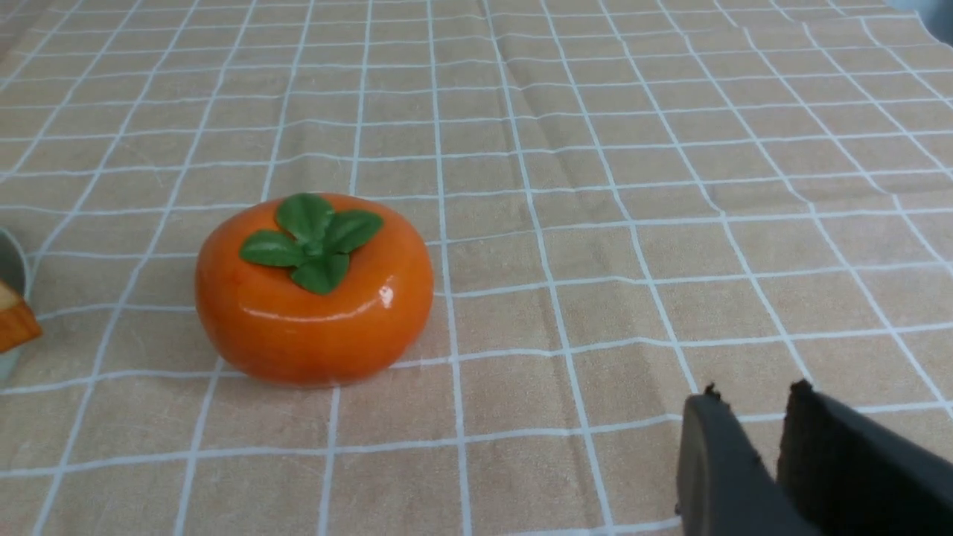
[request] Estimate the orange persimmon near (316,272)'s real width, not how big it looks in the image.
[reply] 3.3 inches
